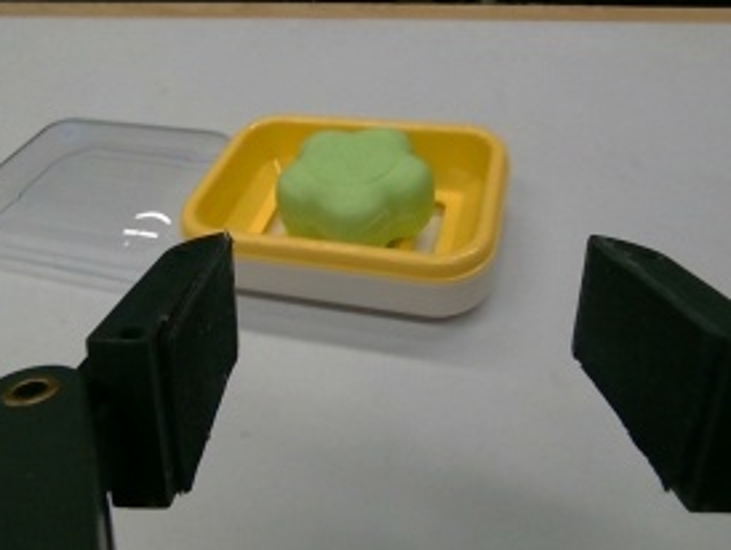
Query: Would cropping away the right half of this picture keep the lid at (73, 209) in view?
A. no B. yes
Result: B. yes
Query: Which way do you tap the green flower-shaped soap at (356, 193), left or right in this view, to close the gap between it and the lid at (73, 209)?
A. left B. right
Result: A. left
